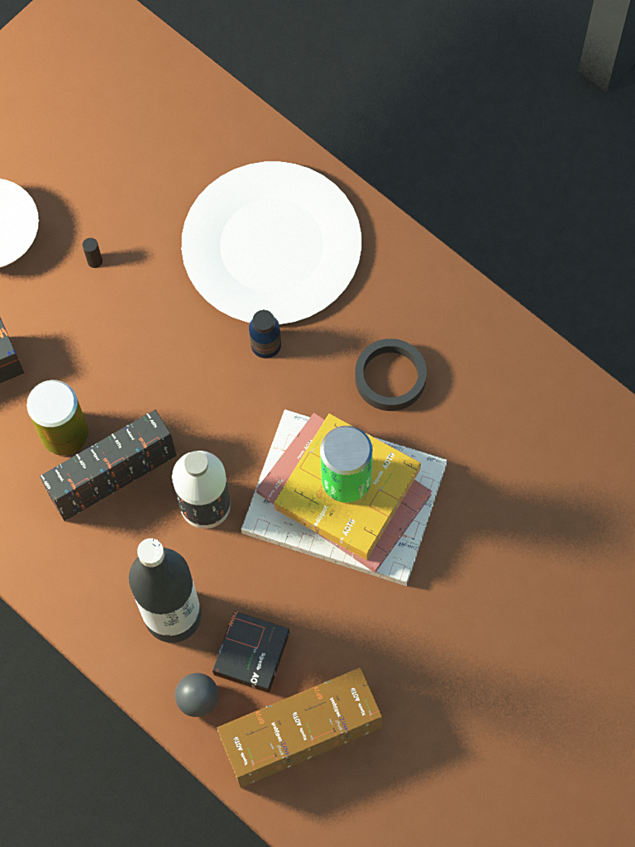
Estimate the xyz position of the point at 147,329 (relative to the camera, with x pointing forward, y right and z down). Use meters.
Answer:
(2.608, -0.238, -0.131)

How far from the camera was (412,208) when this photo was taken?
11.207ft

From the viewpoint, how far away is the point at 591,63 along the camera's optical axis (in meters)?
3.449

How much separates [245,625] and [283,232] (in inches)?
22.91

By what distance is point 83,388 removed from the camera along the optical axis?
8.461 ft

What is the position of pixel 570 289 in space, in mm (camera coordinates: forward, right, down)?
(3356, 455, -242)

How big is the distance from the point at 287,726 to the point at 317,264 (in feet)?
2.215

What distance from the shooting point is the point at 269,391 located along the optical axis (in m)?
2.573

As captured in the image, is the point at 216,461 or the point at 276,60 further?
the point at 276,60

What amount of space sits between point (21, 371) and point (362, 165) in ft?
3.540

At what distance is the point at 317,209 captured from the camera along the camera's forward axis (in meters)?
2.660

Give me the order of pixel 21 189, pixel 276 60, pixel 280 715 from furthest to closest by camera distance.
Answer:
pixel 276 60, pixel 21 189, pixel 280 715

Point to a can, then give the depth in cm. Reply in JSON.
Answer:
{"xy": [58, 417], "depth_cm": 243.4}

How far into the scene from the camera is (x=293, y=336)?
2601mm

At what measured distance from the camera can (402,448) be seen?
2519mm

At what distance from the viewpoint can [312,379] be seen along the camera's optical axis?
8.460 ft

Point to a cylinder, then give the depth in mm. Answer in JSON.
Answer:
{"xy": [92, 252], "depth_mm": 2594}

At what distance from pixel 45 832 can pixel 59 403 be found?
919mm

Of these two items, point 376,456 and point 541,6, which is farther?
point 541,6
